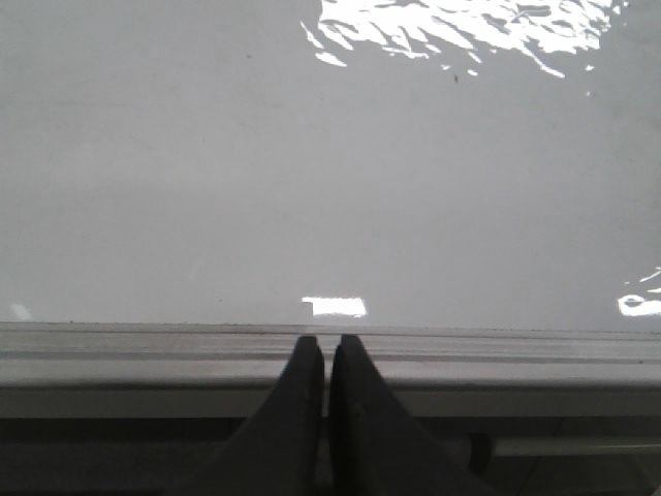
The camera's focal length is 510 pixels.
How far into the scene is pixel (413, 154), counting from the camera? Roughly is fine.
Answer:
roughly 190 mm
Camera distance of pixel (70, 28)? Roughly is fine.
Answer:
roughly 176 mm
What's the depth to pixel (324, 125)? Roughly is fine.
Answer:
roughly 186 mm
What's the as-the-crow-flies distance from pixel (445, 95) to pixel (507, 260)? Roughly is fine.
Answer:
roughly 66 mm
How far apart, point to point, are pixel (413, 154) and pixel (324, 125)? Roughly is fine.
Answer:
roughly 35 mm
